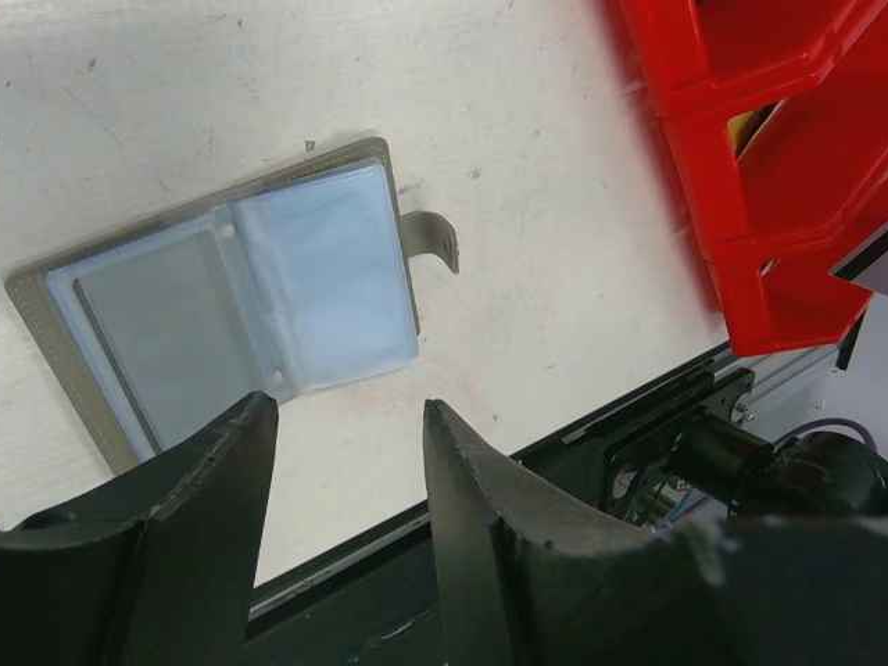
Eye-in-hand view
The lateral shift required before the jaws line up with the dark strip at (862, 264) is 12.7 inches to the right.
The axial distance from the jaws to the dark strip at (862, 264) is 8.0 inches.
